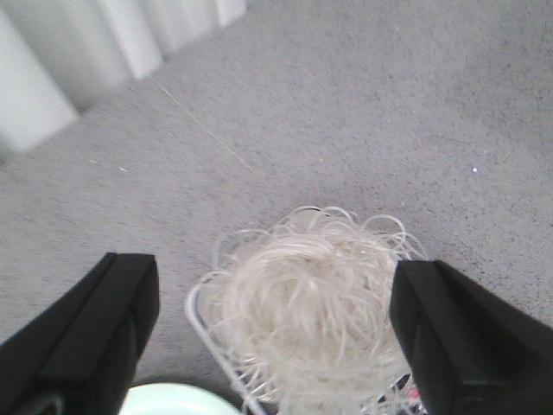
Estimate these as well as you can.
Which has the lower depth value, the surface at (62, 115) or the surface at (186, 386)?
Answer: surface at (186, 386)
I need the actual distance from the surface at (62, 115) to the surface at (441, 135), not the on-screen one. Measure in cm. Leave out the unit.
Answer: 41.0
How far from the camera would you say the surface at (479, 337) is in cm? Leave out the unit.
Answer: 7.9
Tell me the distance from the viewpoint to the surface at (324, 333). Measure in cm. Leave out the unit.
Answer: 26.1
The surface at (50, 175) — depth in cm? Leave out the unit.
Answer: 44.5
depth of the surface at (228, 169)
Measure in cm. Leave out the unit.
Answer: 43.8
